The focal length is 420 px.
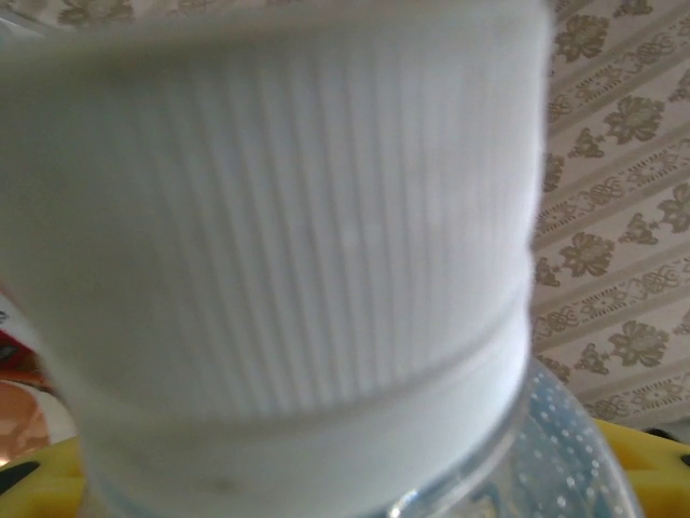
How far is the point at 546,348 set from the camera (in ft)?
2.06

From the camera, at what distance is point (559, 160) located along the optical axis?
61.3 centimetres

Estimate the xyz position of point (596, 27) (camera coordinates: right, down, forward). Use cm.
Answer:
(34.8, -32.6, 58.3)

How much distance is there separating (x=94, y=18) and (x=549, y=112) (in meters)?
0.58

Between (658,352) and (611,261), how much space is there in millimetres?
135

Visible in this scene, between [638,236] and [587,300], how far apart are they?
0.360ft

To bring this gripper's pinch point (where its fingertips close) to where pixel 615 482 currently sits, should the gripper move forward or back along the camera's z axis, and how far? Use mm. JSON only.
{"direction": "back", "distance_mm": 35}

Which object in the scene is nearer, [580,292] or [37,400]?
[37,400]

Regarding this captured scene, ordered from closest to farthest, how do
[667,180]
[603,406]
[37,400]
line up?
[37,400] < [667,180] < [603,406]

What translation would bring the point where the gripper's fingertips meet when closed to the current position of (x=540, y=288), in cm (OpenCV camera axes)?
(28.7, 0.9, 53.6)

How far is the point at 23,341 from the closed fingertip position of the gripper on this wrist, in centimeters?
17.8

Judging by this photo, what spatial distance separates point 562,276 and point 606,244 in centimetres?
7.3

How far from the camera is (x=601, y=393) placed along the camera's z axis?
23.55 inches

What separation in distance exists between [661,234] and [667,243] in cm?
1.4

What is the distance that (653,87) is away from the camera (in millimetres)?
556

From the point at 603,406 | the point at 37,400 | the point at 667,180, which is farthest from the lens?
the point at 603,406

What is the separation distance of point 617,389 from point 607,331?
0.268ft

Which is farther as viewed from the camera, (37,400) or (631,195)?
(631,195)

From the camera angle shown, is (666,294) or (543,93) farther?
(543,93)

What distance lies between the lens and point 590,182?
0.59 m

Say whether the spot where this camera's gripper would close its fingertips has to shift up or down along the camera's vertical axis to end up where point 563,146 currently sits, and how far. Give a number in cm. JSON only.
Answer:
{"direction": "up", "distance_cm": 20.0}

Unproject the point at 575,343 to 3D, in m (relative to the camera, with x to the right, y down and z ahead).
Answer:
(0.332, 0.123, 0.611)

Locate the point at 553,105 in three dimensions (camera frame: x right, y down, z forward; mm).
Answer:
(301, -227, 613)

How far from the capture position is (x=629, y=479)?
0.193ft

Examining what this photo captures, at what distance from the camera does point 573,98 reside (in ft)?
1.97

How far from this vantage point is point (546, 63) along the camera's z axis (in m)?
0.61

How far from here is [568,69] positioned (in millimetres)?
602
